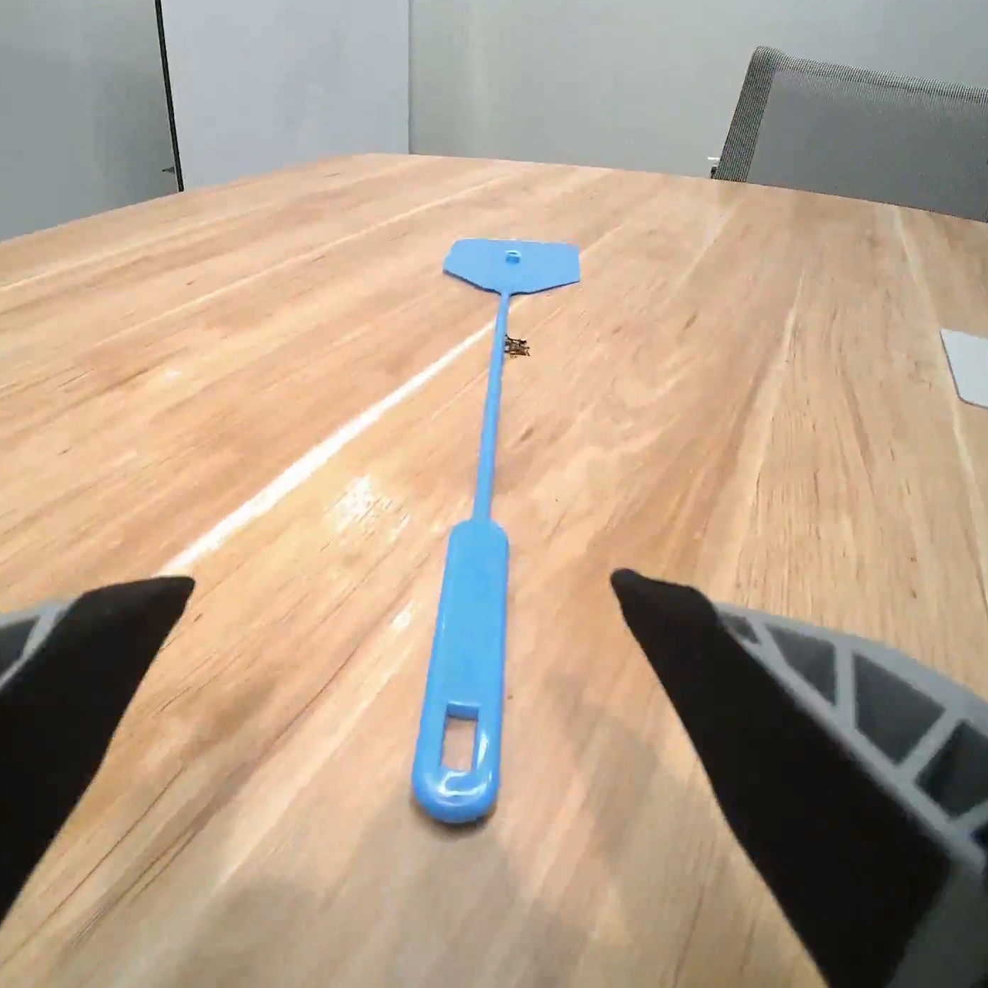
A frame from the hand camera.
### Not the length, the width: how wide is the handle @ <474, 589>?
That'd be about 2.1 cm.

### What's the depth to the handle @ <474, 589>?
Depth: 22.6 cm.

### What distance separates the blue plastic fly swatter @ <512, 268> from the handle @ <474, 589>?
Best guess: 35.1 cm.

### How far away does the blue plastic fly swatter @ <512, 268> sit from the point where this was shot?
52.8 cm or so.

